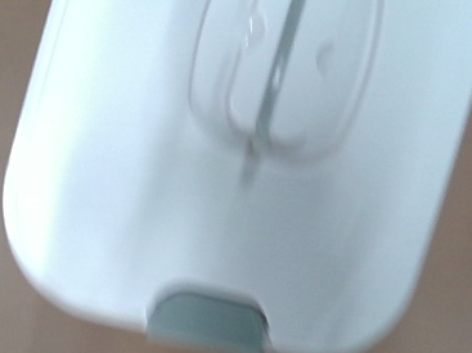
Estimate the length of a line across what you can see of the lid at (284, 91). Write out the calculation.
True span ~ 23.8 cm
Edge pixels: (45, 29), (459, 138)
Span in pixels = sqrt((459 - 45)**2 + (138 - 29)**2) = 428 px
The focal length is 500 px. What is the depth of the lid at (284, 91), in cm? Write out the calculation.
Depth = focal length * true span / span in pixels = 500 * 23.8 / 428 = 27.8 cm
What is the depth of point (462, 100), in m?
0.29
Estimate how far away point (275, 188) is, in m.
0.27
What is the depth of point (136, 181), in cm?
25.6
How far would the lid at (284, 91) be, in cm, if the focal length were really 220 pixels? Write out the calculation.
Depth = focal length * true span / span in pixels = 220 * 23.8 / 428 = 12.2 cm
